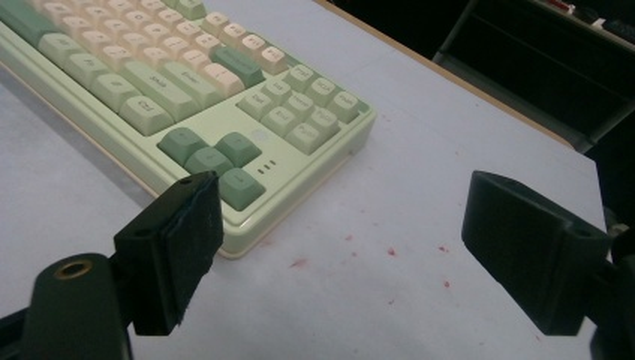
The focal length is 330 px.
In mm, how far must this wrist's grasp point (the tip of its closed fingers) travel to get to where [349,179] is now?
117

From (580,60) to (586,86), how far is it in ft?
0.358

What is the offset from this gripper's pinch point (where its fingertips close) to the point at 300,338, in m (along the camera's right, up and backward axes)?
(-0.016, -0.063, -0.031)

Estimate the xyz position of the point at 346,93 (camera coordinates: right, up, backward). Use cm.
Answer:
(2.1, 5.9, -22.6)

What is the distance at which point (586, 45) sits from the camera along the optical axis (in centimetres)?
125.7

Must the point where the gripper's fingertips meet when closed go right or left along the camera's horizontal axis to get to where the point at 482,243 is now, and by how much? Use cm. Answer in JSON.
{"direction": "right", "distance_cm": 3.8}

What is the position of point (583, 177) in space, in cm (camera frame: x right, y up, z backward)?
(29.9, 0.2, -36.2)

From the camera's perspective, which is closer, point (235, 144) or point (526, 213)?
point (526, 213)

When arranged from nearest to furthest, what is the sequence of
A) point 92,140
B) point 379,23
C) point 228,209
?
point 228,209 < point 92,140 < point 379,23

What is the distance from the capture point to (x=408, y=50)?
507 millimetres

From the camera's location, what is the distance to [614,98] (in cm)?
128.7

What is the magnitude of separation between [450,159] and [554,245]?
9.26 inches

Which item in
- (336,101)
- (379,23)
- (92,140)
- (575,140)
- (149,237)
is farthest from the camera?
(379,23)

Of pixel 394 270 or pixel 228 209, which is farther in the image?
pixel 394 270

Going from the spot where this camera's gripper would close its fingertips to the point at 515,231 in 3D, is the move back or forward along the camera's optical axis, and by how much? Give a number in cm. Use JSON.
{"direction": "back", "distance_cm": 3.3}

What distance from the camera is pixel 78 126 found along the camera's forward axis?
17.5 centimetres

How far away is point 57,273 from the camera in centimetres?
6.0

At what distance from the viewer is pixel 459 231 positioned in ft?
0.751

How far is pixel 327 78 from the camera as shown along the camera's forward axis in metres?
0.253

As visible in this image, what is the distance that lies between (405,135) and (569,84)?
58.16 inches

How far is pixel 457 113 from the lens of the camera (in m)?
0.366

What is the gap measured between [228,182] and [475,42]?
1.635 meters

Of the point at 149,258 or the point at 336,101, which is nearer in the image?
the point at 149,258

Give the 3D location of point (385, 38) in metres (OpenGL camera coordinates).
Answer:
(0.107, 0.219, -0.503)

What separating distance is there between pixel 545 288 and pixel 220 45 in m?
0.231

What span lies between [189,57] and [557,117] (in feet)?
5.511

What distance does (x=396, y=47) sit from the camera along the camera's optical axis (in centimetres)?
48.9
